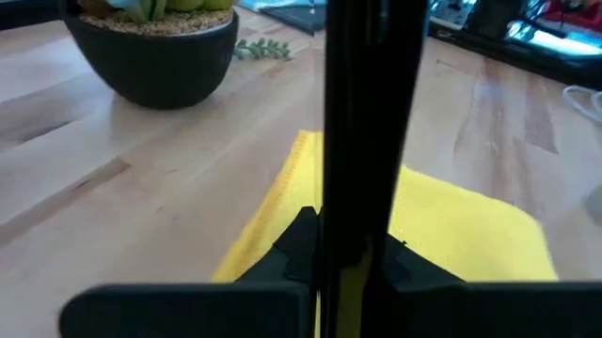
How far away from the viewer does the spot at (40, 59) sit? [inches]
9.6in
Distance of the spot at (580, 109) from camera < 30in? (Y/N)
Y
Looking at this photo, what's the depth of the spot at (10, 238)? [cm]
13.6cm
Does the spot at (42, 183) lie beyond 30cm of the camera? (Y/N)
N
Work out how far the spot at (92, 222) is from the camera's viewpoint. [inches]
5.9in
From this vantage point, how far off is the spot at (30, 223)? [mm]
143mm
